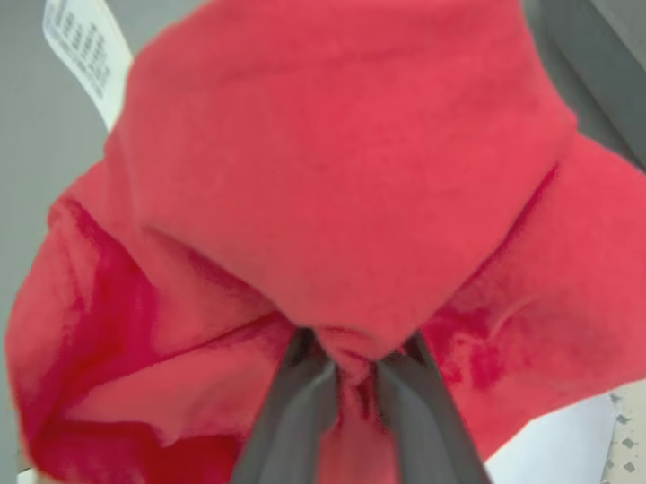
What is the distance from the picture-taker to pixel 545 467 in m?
0.260

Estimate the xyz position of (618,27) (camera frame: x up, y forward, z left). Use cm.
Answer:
(17.3, 34.0, -23.7)

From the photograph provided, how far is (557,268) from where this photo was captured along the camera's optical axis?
0.298 feet

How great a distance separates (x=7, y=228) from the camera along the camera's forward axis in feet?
1.206

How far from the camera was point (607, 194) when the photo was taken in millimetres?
91

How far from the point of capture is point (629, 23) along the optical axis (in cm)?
32.9

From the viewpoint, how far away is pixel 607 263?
91 millimetres

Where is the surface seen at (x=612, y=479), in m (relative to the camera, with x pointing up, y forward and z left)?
(-0.137, 0.233, -0.168)

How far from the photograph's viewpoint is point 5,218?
37.0cm

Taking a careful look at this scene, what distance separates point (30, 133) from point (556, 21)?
48.6 centimetres

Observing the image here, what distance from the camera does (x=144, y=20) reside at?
1.467 ft

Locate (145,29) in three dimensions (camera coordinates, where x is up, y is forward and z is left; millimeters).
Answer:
(208, 442, 172)

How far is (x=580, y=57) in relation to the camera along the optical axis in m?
0.392
